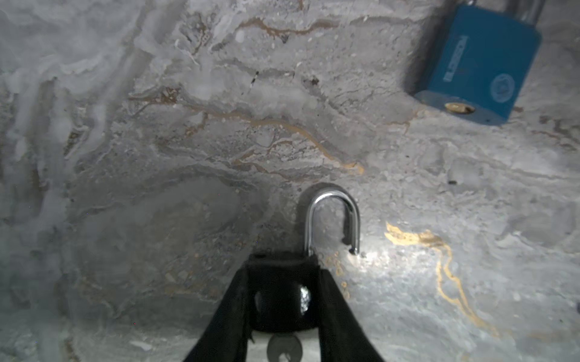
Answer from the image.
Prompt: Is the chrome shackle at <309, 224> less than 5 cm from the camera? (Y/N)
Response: N

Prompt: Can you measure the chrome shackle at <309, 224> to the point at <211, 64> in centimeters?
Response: 8.6 cm

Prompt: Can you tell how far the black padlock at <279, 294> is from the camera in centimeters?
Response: 8.1 cm

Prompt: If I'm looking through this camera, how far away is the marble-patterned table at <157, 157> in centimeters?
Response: 10.1 cm

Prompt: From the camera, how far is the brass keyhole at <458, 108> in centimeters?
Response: 8.8 cm

